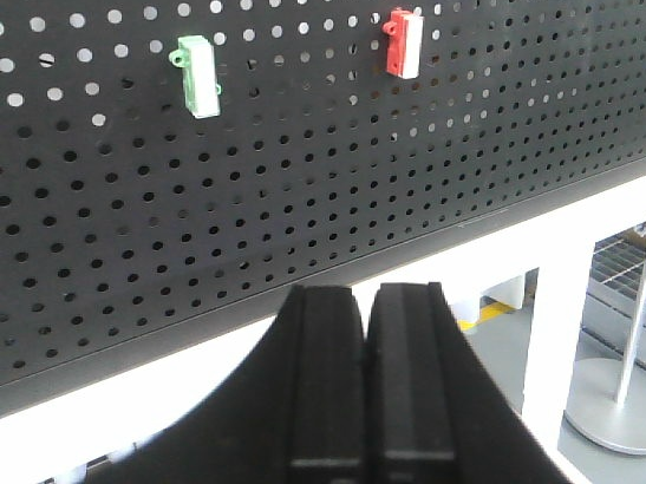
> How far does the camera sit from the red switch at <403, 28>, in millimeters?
336 millimeters
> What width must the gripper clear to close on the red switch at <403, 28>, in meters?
0.019 meters
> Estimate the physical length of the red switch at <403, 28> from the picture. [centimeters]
3.8 centimeters
